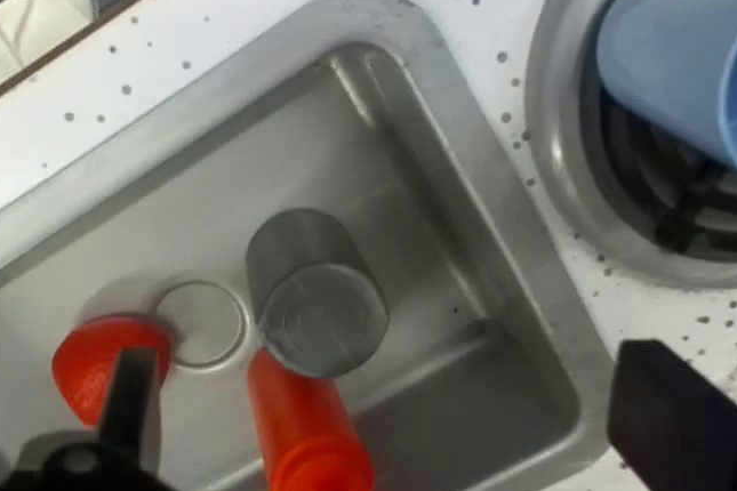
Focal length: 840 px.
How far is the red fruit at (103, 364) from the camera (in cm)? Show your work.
True size ≈ 4.7 cm
Endpoints: (59, 392), (163, 327)
Size in the image = √((163 - 59)² + (392 - 327)²) = 123 px
Depth = focal length × true size / size in the image = 840 × 4.7 / 123 = 32.1 cm
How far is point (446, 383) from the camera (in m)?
0.338
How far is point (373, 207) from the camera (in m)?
0.325
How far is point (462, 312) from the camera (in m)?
0.341
